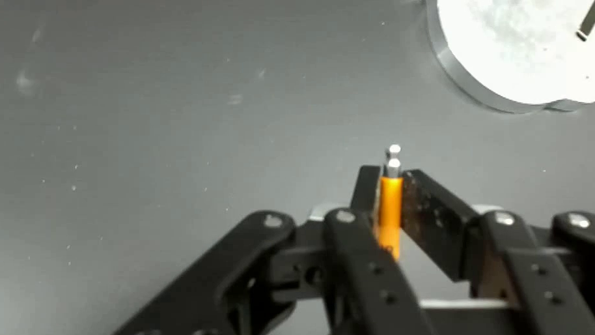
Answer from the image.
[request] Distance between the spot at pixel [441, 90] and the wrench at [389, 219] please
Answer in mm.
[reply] 274mm
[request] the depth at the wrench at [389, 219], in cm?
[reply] 12.9cm
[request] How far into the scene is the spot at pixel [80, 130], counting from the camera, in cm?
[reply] 28.7cm
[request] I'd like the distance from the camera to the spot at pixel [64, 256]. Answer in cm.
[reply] 26.8cm
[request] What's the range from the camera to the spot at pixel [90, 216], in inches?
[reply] 10.9in
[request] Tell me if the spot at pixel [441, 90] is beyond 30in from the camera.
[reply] No
